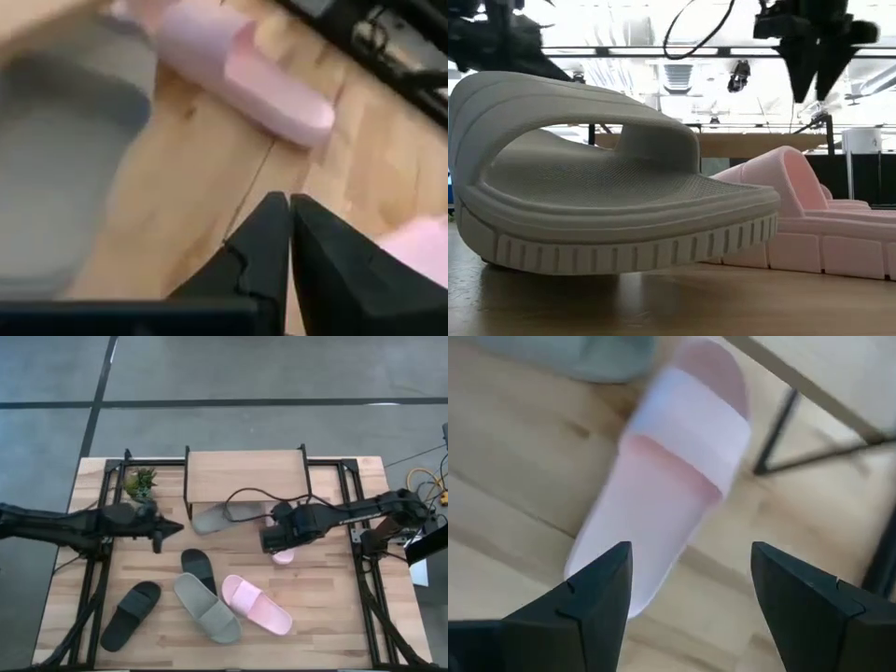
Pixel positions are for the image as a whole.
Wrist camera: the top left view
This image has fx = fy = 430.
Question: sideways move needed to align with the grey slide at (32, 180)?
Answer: 15.0 centimeters to the left

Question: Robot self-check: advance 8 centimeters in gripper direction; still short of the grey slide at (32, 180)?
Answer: Yes

